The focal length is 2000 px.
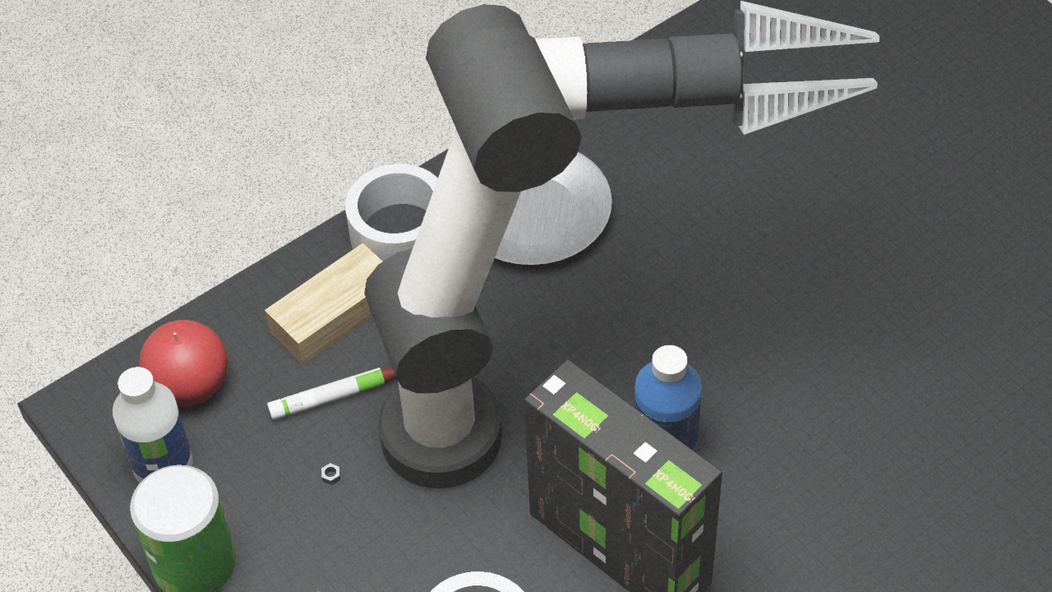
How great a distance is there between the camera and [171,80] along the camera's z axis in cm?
314.4

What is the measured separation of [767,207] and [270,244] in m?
1.138

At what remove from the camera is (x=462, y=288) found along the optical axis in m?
1.613

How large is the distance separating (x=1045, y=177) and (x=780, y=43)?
0.516 m

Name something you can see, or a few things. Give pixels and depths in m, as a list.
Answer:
- block [324, 306]: 1.886 m
- can [183, 529]: 1.659 m

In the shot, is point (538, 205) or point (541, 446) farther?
point (538, 205)

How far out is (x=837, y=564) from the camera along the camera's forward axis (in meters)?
1.746

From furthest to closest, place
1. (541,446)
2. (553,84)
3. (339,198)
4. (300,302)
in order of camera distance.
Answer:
(339,198), (300,302), (541,446), (553,84)

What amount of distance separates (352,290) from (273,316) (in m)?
0.078

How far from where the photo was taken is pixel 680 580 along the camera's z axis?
5.454 ft

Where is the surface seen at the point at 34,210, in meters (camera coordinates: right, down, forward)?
(-0.735, -0.129, 2.995)

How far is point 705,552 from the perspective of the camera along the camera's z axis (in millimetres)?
1673

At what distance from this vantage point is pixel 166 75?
3.152m

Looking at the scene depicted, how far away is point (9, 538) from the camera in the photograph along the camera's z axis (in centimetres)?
265.9

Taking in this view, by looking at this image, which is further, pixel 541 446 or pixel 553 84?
pixel 541 446

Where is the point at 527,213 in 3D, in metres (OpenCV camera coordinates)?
(0.001, -0.082, 1.986)

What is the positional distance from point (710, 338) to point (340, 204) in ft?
3.917

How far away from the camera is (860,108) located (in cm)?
206.0
